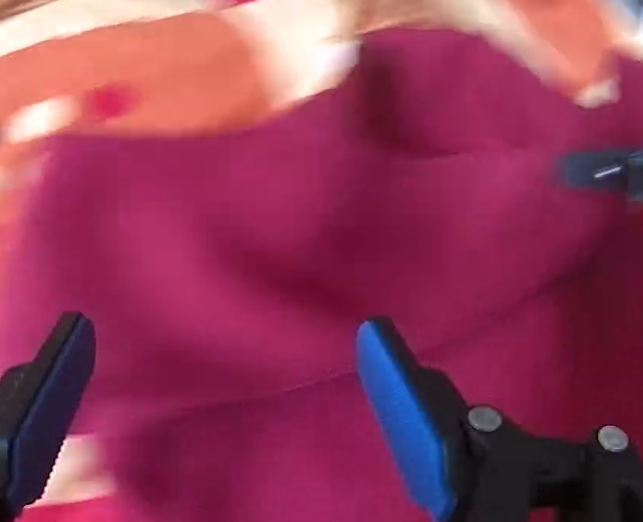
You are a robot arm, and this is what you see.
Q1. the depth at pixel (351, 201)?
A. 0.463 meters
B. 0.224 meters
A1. B

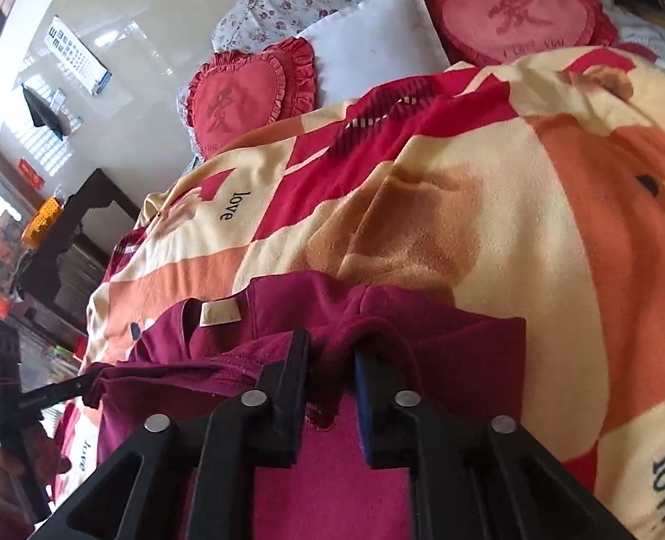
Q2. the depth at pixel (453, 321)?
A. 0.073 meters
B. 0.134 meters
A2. B

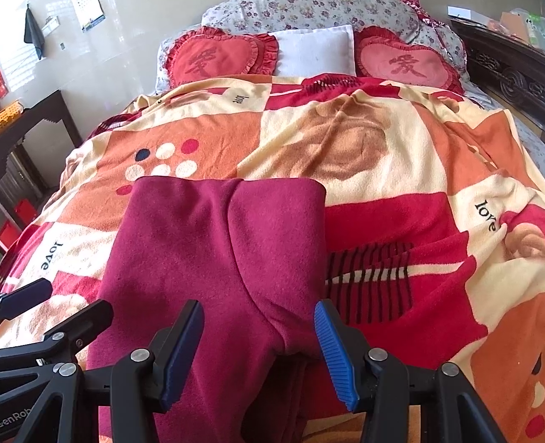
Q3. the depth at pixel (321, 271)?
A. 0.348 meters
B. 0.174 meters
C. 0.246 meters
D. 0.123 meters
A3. B

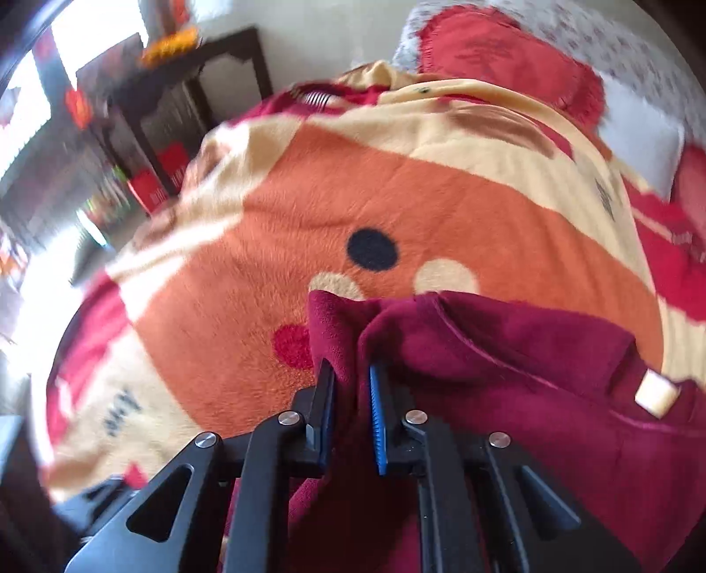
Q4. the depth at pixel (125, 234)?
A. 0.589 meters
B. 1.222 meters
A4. B

